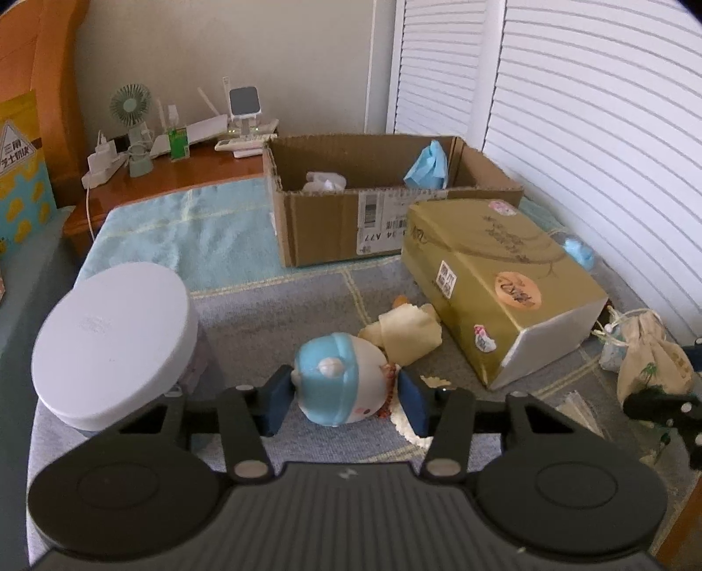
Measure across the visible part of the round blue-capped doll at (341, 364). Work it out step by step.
Actual size: about 4.4 cm
Edge pixels: (335, 332), (353, 422)
Size in the image = sqrt((353 - 335)^2 + (422 - 332)^2) = 92 px
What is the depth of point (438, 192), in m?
0.241
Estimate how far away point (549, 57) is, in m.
0.291
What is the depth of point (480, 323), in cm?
17.7
